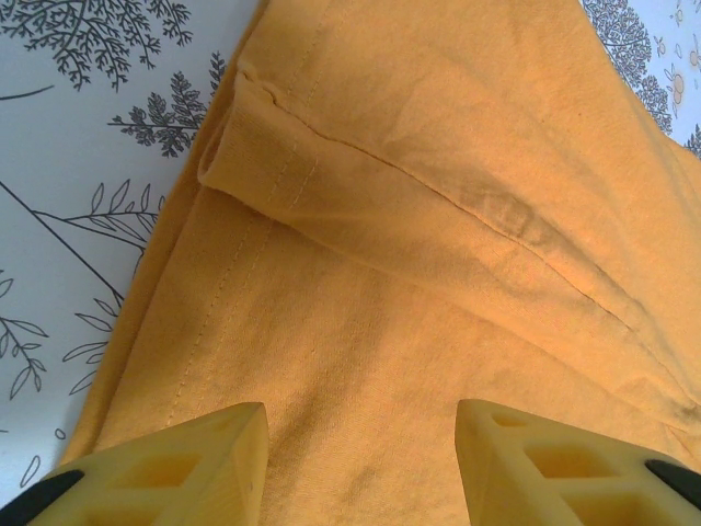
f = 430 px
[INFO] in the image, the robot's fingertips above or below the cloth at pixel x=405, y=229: below
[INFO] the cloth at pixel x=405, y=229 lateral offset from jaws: right: 0.6 in
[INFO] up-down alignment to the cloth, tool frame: up: 0.8 in
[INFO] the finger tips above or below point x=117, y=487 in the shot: above
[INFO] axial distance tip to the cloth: 2.5 in
